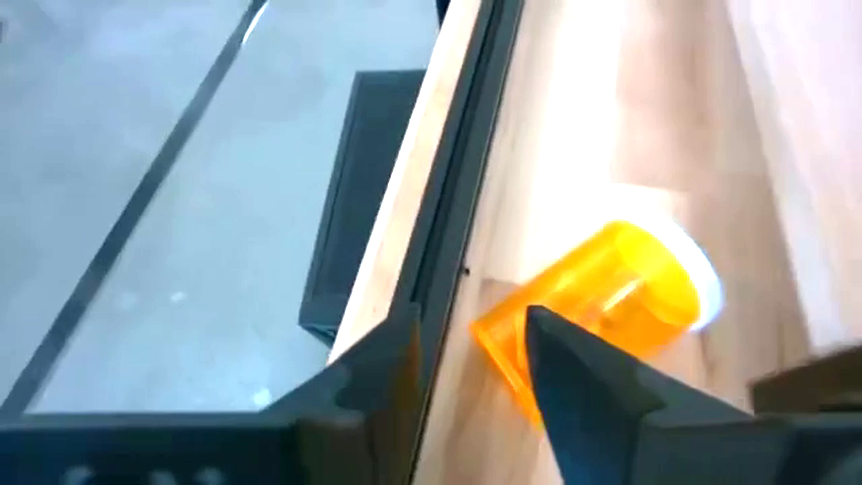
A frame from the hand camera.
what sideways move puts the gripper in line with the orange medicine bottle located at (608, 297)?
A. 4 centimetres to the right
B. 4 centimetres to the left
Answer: A
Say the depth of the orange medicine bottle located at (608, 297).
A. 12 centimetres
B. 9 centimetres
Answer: A
